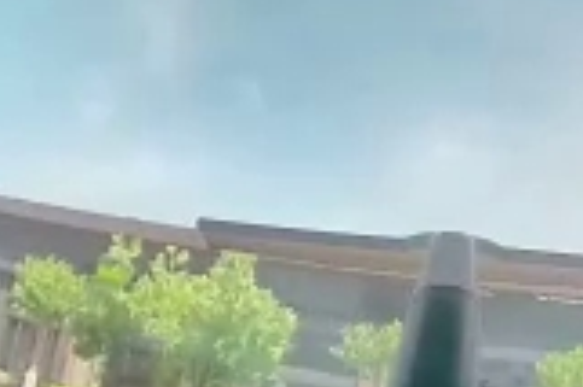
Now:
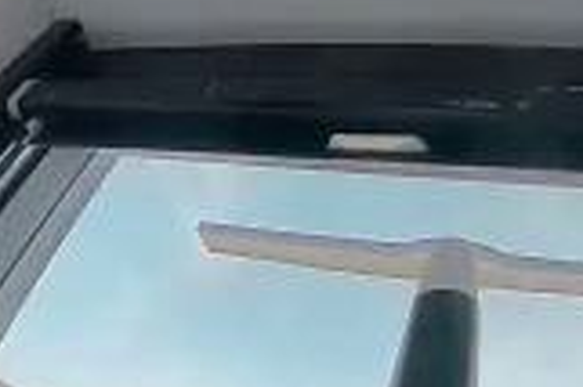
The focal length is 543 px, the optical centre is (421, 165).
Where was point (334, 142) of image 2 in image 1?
out of view
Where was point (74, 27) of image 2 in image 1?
out of view
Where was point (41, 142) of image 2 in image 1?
out of view
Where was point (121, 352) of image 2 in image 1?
out of view
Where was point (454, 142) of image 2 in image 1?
out of view
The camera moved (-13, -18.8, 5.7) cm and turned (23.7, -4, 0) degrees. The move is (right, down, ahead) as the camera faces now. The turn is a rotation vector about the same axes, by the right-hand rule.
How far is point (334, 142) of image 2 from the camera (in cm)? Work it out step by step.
Same point in image 1: out of view, so can't triangulate
Depth by eye ≈ 43.8 cm
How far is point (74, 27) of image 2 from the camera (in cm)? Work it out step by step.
Same point in image 1: out of view, so can't triangulate
Depth by eye ≈ 60.0 cm
